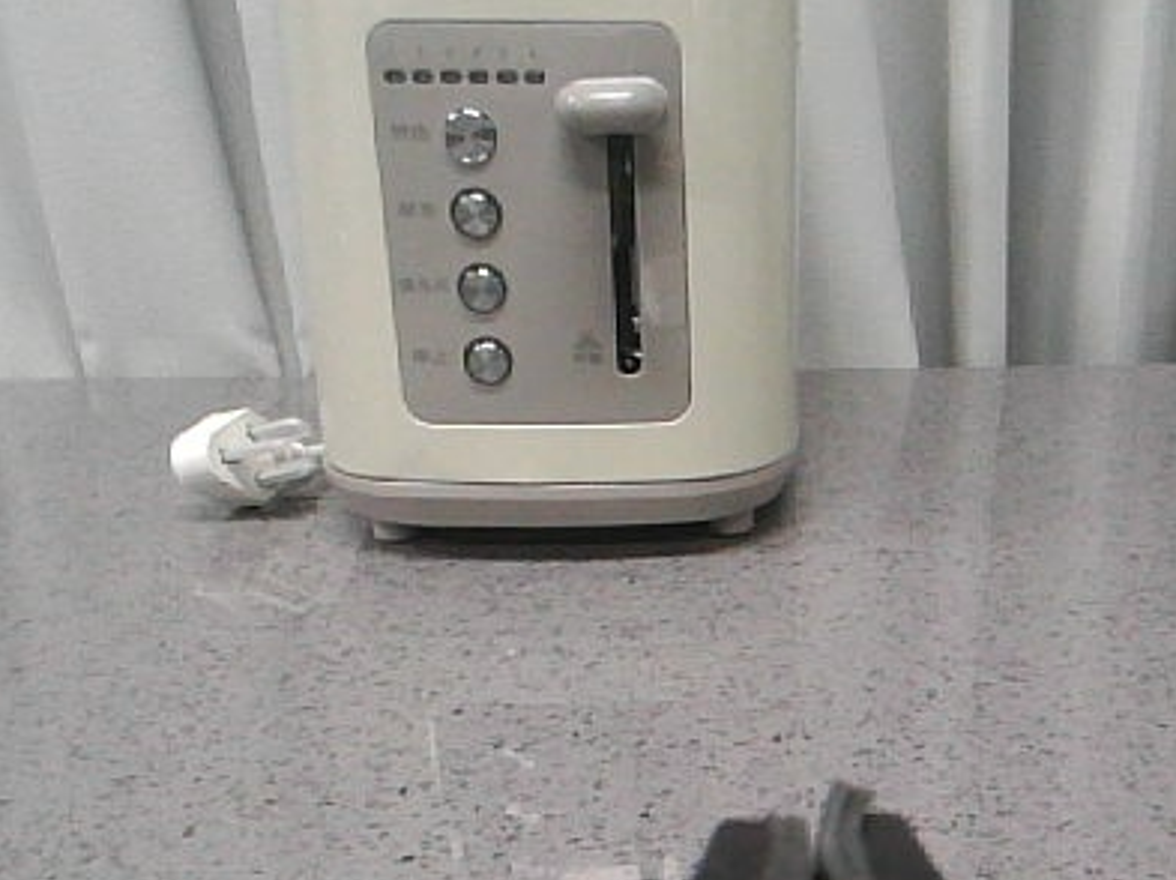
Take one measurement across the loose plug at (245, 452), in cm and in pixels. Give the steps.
Actual size ≈ 3.4 cm
Edges: (245, 408), (245, 510)
Size in the image = 510 − 408 = 102 px
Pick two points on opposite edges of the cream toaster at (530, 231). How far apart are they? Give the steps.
Actual size ≈ 14.1 cm
Edges: (300, 231), (794, 231)
Size in the image = 794 − 300 = 494 px
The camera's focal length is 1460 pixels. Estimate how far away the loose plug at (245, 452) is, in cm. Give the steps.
Distance from the camera = focal length × actual size / size in the image = 1460 × 3.4 / 102 = 48.7 cm
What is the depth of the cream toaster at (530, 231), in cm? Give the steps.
Distance from the camera = focal length × actual size / size in the image = 1460 × 14.1 / 494 = 41.7 cm
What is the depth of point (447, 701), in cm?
36.1
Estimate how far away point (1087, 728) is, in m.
0.35
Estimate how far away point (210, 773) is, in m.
0.33
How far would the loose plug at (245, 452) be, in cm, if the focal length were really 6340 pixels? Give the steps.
Distance from the camera = focal length × actual size / size in the image = 6340 × 3.4 / 102 = 211.3 cm
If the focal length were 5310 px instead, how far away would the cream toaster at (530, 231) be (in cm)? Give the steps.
Distance from the camera = focal length × actual size / size in the image = 5310 × 14.1 / 494 = 151.6 cm
